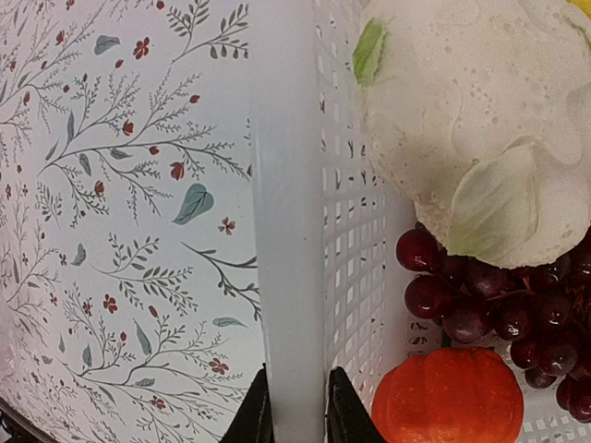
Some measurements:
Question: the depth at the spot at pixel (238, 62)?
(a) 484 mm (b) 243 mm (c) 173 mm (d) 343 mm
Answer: (c) 173 mm

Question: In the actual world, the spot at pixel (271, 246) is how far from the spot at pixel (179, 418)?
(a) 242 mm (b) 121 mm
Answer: (a) 242 mm

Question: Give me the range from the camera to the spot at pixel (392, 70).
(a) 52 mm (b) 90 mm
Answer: (b) 90 mm

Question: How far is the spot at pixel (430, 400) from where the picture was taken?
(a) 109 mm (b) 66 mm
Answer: (a) 109 mm

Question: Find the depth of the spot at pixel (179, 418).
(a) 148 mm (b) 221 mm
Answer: (b) 221 mm

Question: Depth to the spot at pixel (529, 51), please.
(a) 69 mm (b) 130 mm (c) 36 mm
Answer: (a) 69 mm

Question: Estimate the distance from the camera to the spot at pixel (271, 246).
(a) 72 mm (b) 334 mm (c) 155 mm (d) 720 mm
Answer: (a) 72 mm

